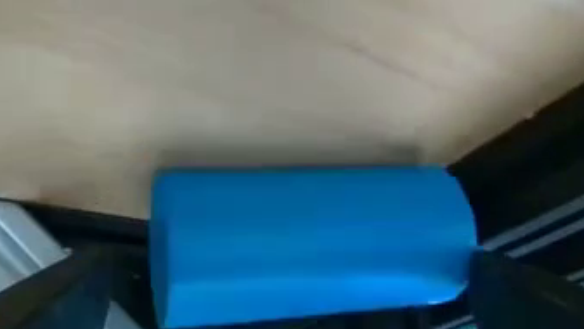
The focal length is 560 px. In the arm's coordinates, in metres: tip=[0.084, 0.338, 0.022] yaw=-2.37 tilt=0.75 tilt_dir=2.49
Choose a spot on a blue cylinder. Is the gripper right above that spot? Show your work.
Blue cylinder: at (297, 241)
Where the gripper would land: (292, 270)
Gap right in the picture ≈ 0.001 m
Gap up in the picture ≈ 0.007 m
Picture right, in the arm's axes = (cos(yaw), sin(yaw)) = (cos(-2.37), sin(-2.37)) = (-0.717, -0.697)
Picture up, in the arm's axes = (-sin(yaw), cos(yaw)) = (0.697, -0.717)
Move = gap right * picture right + gap up * picture up = 0.001 * (-0.717, -0.697) + 0.007 * (0.697, -0.717) = (0.004, -0.006) m
New position = tip + move = (0.084, 0.338) + (0.004, -0.006) = (0.088, 0.332) m
Distance to move = sqrt(0.004^2 + (-0.006)^2) = 0.007 m
Lined up (within 0.02 m)? 0.007 < 0.02, so yes
